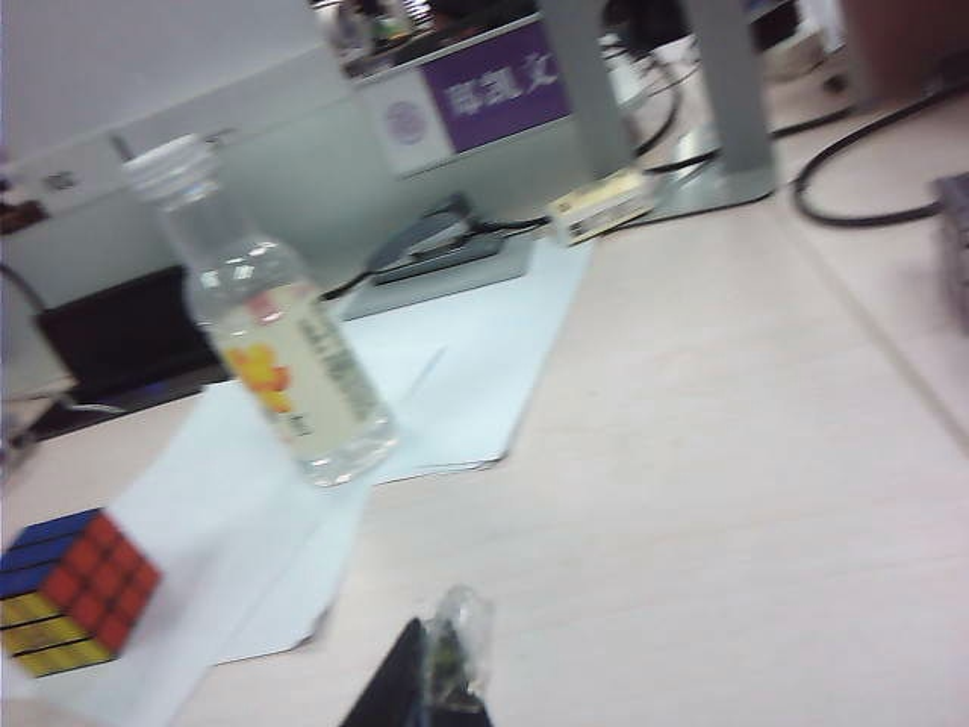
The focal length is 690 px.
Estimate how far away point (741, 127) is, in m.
0.555
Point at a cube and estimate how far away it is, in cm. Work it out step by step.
Location: (79, 583)
Edges: (57, 518), (93, 662)
Apparent size = sqrt((93 - 57)^2 + (662 - 518)^2) = 148 px
Actual size: about 7.9 cm
Distance = focal length * actual size / apparent size = 690 * 7.9 / 148 = 36.8 cm
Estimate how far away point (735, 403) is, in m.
0.341
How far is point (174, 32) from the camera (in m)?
0.745
